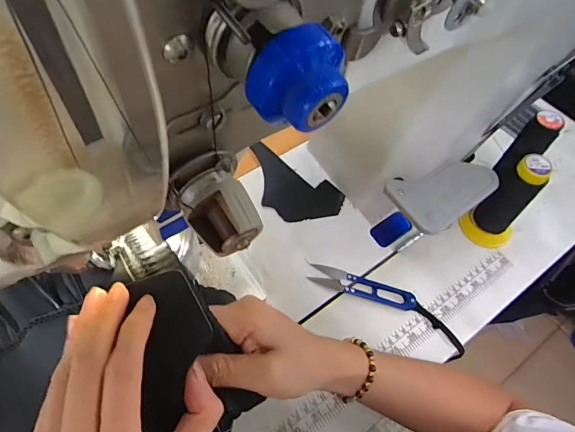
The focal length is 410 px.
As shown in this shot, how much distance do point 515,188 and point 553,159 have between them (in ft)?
1.48

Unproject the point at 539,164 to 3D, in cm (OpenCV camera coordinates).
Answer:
(25.9, -5.3, 41.6)

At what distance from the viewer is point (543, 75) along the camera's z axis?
369 mm

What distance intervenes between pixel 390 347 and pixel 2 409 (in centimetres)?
33.6

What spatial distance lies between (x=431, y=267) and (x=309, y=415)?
0.723 feet

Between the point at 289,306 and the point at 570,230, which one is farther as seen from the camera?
the point at 570,230

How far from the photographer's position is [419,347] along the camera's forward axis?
43.3 cm

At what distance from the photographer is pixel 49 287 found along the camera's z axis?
0.801 feet

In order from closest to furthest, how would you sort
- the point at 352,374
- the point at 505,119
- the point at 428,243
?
the point at 352,374 < the point at 505,119 < the point at 428,243

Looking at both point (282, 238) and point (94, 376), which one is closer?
point (94, 376)

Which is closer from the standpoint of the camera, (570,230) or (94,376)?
(94,376)

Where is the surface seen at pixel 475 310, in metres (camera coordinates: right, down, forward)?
(0.211, 0.107, 0.457)

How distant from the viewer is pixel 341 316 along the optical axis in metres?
0.44

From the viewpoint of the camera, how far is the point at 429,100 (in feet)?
1.07

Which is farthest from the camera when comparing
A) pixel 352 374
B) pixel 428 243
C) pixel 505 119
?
pixel 428 243

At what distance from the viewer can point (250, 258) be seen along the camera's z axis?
460 millimetres

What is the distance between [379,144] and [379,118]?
0.03 meters

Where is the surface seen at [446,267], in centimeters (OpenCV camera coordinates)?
(19.0, 6.2, 48.5)

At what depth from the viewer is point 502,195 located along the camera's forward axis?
0.45m

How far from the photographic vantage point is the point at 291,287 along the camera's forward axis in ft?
1.48

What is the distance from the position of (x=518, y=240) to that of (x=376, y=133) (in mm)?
265

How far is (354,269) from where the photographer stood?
1.554ft

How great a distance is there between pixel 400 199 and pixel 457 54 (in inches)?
6.48
